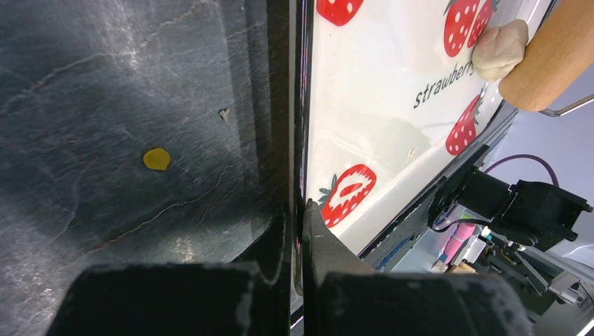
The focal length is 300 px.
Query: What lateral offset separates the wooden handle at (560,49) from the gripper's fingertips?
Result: 7.0 in right
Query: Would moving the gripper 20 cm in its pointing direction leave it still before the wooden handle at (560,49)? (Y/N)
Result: N
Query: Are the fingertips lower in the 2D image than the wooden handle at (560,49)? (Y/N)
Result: Y
